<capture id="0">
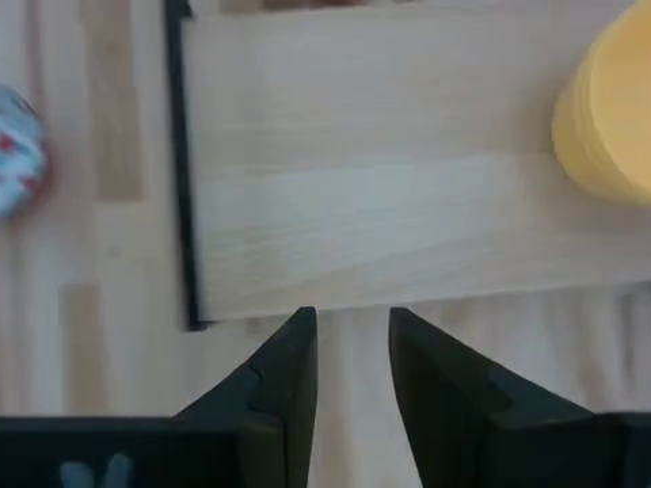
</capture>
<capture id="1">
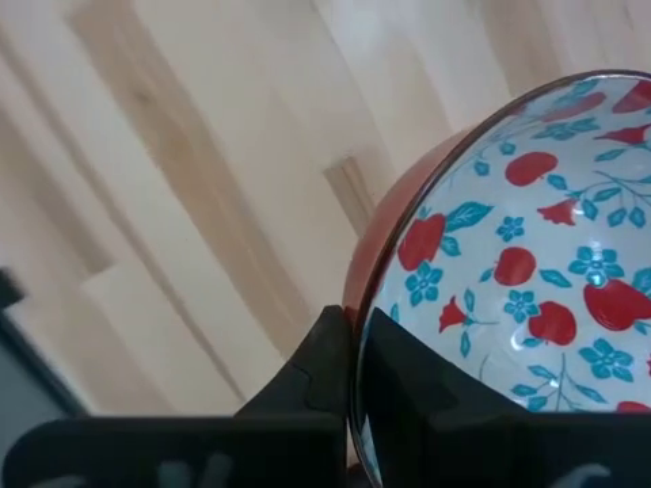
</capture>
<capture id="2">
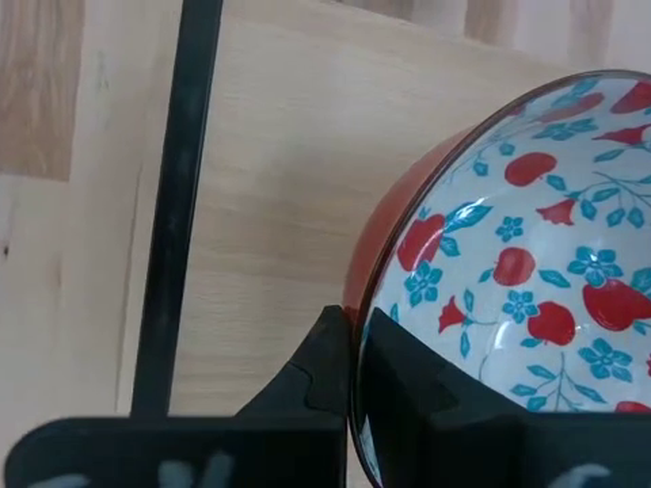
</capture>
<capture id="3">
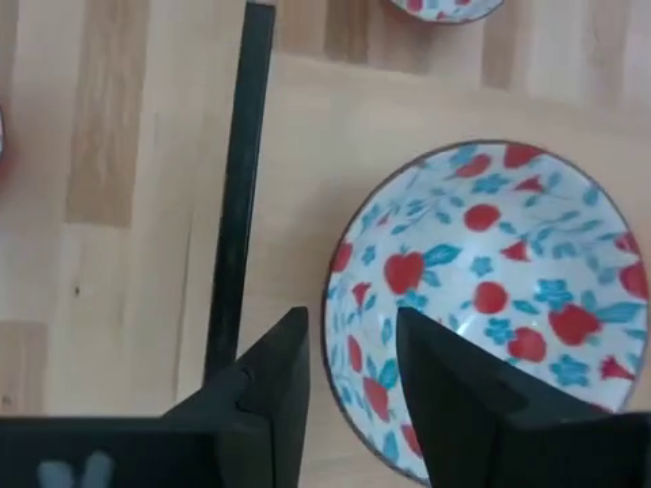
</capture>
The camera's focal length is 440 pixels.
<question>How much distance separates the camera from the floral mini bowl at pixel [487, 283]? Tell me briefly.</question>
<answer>Around 19cm.</answer>
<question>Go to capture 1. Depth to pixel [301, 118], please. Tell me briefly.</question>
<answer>Around 28cm.</answer>
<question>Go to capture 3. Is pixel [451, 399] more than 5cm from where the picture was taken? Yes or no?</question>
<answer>Yes</answer>
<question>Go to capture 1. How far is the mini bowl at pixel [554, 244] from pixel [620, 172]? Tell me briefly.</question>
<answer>Roughly 3cm in a straight line.</answer>
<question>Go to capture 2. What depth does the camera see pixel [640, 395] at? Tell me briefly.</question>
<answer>Looks like 15cm.</answer>
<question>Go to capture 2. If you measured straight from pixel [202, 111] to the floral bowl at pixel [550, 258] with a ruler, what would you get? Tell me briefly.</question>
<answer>Around 24cm, point to point.</answer>
